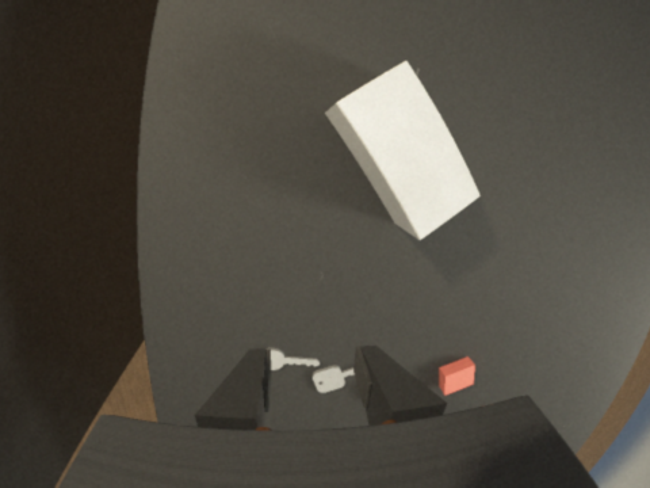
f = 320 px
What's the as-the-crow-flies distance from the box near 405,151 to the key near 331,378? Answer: Around 19.1 centimetres.
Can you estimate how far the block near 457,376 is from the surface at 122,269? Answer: About 89.7 centimetres, straight-line.
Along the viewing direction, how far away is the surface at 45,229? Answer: 43.6 centimetres, roughly.
